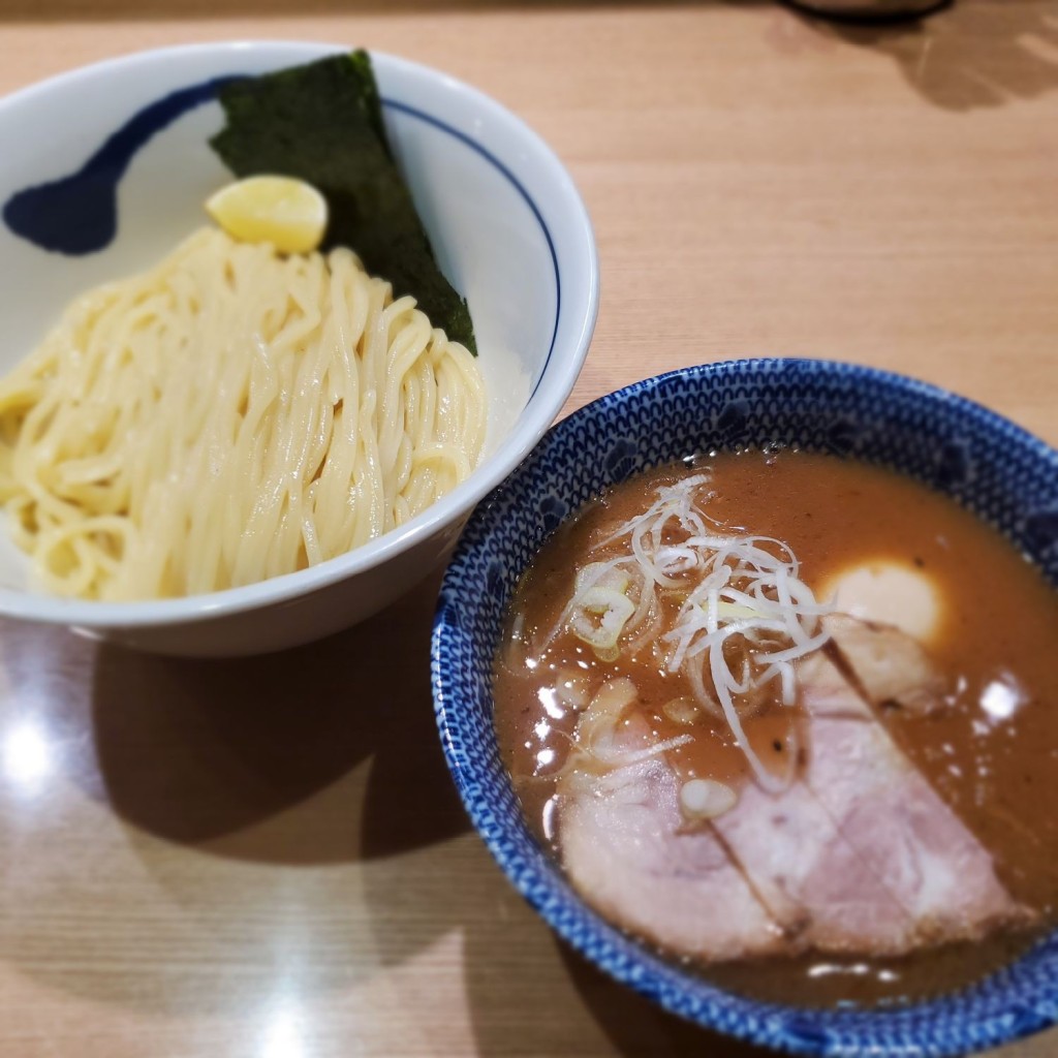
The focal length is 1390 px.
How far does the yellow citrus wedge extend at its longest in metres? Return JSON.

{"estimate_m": 0.033}

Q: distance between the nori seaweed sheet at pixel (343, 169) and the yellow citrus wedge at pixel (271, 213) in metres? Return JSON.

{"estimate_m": 0.025}

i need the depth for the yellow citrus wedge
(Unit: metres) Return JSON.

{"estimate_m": 0.378}

